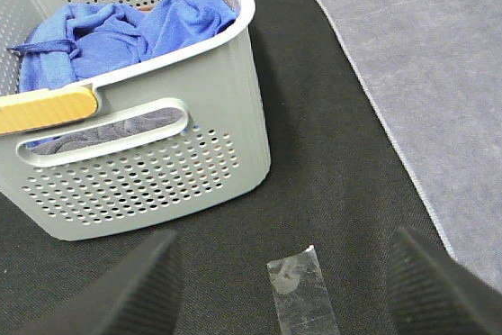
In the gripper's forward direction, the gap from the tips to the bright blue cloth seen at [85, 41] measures 40 centimetres.
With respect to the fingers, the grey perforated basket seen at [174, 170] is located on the left.
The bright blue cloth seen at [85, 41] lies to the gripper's left.
